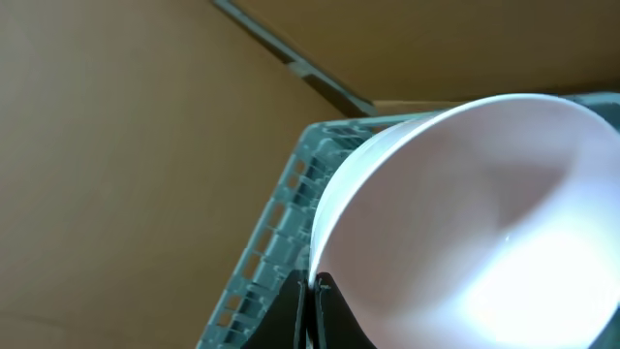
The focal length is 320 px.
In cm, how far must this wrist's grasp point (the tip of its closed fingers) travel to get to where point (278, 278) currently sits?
53.5

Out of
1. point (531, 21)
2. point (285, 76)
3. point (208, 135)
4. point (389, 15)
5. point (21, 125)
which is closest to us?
point (531, 21)

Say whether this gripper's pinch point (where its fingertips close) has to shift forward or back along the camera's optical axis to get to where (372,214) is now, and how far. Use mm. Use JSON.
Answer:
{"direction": "forward", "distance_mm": 37}

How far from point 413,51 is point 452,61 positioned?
0.197 feet

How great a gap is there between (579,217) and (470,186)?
0.146 ft

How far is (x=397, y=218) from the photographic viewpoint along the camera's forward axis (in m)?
0.138

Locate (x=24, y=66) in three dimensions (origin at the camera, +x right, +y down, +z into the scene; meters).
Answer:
(-0.451, -0.173, 0.490)

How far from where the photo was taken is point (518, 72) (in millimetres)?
388

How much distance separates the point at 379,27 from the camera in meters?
0.461

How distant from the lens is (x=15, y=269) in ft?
1.639

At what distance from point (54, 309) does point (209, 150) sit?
383 millimetres

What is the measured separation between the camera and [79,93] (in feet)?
1.745

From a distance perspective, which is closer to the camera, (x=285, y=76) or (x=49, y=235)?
(x=49, y=235)

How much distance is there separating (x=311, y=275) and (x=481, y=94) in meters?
0.495

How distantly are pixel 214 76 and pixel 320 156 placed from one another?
279mm

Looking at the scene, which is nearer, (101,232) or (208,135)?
(101,232)

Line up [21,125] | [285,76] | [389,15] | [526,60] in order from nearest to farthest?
[526,60] < [389,15] < [21,125] < [285,76]

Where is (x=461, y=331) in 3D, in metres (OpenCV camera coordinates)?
(0.069, 0.071, 0.142)

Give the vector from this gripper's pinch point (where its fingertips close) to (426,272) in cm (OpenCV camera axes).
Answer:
(5.5, 1.2, 5.2)

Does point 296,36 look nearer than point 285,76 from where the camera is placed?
Yes

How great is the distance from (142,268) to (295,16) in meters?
0.547

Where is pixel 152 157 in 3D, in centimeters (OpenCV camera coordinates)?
(-30.5, -3.6, 60.2)

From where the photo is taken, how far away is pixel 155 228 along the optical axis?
0.611 meters

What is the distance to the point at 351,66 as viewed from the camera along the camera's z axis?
0.620 metres

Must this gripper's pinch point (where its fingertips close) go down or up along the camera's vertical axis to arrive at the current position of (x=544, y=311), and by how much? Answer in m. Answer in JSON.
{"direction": "down", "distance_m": 0.023}

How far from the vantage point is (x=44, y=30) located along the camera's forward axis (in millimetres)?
501

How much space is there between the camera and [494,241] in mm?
144
